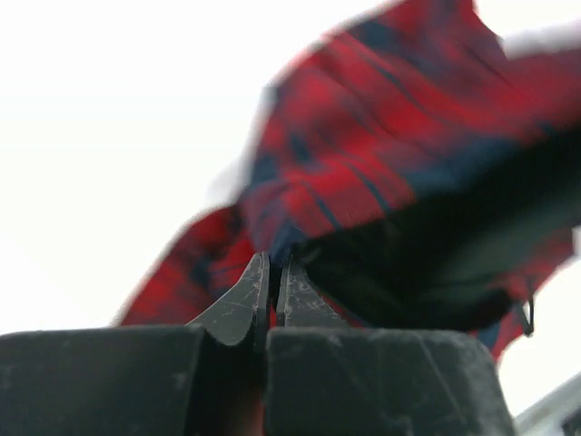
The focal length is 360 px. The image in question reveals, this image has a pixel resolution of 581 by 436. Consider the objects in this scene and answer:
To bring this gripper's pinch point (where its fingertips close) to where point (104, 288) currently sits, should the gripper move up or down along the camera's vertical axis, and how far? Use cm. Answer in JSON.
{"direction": "down", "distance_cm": 3.7}

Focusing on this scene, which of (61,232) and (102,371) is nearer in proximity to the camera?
(102,371)

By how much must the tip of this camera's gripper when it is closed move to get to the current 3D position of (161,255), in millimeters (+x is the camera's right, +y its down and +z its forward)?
(-107, 12, 153)

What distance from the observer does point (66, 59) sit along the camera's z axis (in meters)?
0.277

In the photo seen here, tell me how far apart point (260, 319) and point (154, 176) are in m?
0.249

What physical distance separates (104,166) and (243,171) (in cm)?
11.4

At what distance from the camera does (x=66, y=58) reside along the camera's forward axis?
27.7 centimetres

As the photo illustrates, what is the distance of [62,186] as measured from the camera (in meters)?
0.278

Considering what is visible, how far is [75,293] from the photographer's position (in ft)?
0.929

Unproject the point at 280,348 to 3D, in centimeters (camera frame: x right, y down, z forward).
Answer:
(-0.1, 1.2, 3.4)

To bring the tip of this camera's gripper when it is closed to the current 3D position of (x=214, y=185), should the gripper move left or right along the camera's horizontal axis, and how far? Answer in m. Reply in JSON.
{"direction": "left", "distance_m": 0.063}

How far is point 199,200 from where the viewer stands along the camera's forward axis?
0.310 meters

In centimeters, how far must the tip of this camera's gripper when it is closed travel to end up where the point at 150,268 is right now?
19.0

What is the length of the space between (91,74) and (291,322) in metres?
0.295

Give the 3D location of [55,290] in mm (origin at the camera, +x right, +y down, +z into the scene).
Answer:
(-188, 53, 279)

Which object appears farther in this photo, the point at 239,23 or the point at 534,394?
the point at 534,394

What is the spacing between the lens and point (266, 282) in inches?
4.28

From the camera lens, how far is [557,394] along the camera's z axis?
454mm

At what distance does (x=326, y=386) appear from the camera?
0.031 m

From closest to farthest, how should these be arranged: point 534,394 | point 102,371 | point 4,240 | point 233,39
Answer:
point 102,371, point 4,240, point 233,39, point 534,394

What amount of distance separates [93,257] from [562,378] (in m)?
0.565

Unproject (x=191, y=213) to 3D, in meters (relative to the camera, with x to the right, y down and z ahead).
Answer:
(-0.089, -0.008, 0.308)

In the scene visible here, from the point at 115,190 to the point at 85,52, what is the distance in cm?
11.2

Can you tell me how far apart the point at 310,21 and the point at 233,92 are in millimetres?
104

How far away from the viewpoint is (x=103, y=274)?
28.9cm

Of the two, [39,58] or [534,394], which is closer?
[39,58]

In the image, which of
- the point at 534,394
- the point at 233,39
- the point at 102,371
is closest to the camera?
the point at 102,371
